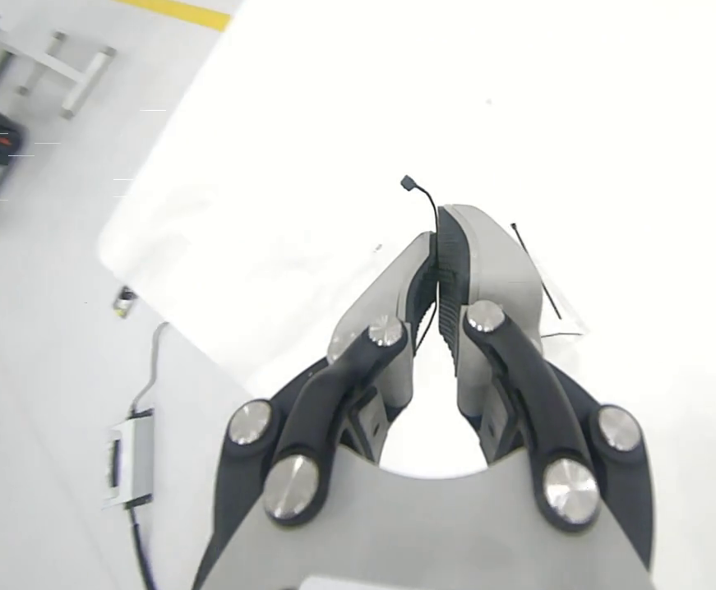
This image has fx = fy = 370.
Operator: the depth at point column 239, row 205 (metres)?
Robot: 0.536 m.
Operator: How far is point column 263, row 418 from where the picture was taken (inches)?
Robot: 3.2 in.
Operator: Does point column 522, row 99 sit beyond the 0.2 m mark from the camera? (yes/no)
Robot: Yes.
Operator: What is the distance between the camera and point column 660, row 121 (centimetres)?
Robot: 26.5 cm.
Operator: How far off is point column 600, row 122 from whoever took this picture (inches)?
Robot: 11.6 in.
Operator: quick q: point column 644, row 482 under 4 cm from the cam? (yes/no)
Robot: No.
